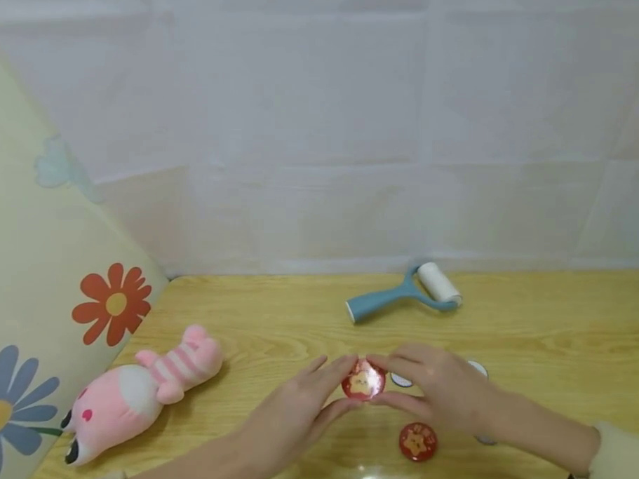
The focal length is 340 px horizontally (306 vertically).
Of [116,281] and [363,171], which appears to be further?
[116,281]

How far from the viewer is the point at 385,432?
0.450 metres

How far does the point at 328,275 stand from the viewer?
71.1 cm

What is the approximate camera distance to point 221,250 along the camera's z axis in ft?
2.325

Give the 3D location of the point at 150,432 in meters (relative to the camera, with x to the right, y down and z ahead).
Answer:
(-0.218, 0.281, 0.501)

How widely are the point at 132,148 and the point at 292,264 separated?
13.25 inches

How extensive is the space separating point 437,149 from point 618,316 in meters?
0.464

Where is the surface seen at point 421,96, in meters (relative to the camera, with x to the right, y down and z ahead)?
(0.154, -0.238, 0.495)

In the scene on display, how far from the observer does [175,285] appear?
741 millimetres

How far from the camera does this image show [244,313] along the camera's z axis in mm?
661

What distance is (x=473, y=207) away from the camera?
0.583m

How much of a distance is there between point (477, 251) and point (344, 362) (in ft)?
1.291

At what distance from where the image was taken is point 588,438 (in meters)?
0.265

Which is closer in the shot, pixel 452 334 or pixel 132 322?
pixel 452 334

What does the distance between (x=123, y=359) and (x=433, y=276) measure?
1.798ft

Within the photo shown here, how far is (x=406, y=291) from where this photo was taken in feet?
1.962

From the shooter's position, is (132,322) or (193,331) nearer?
(193,331)

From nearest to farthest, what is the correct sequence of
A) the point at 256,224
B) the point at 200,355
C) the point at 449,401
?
the point at 449,401, the point at 200,355, the point at 256,224

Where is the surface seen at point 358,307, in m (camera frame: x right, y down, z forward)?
(0.069, 0.130, 0.595)

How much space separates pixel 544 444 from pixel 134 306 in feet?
2.134

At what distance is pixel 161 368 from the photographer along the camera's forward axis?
0.529 meters

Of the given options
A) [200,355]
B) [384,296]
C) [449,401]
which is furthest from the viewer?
[384,296]

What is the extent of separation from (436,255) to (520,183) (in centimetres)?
21.3
